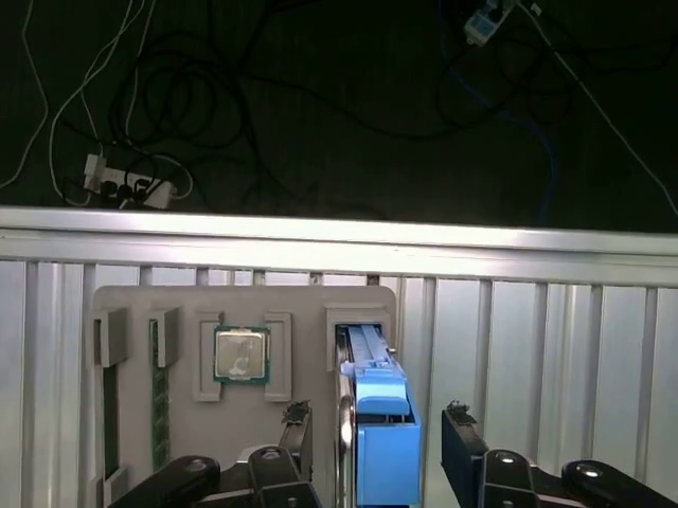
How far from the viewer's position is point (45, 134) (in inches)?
43.48

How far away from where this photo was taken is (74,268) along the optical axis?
28.8 cm

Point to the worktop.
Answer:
[551, 361]

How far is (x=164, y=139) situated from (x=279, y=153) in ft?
1.00

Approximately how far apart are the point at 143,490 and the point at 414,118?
111.5 centimetres

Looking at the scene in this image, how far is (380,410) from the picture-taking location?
13.6 cm

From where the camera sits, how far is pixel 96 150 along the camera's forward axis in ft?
3.61

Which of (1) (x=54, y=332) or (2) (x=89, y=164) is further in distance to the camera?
(2) (x=89, y=164)

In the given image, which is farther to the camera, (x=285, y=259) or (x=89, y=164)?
(x=89, y=164)

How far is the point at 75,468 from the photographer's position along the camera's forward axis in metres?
0.29

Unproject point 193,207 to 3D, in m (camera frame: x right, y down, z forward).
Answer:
(-0.383, -0.135, 1.101)

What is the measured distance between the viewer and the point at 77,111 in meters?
1.10

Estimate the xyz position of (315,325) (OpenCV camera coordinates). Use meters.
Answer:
(-0.016, 0.045, 0.285)

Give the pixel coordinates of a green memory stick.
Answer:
(160, 393)

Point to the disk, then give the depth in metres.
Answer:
(380, 393), 0.136 metres

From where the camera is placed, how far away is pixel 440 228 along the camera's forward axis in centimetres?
29.1

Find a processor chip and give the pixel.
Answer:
(242,355)

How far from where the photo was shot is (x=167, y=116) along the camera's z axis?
1094 mm

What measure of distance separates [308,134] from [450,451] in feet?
3.42

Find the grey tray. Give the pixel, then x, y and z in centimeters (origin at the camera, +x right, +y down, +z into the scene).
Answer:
[181,307], at (-10.6, 3.3, 28.1)

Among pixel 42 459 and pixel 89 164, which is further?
pixel 89 164

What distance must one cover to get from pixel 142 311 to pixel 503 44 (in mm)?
1153
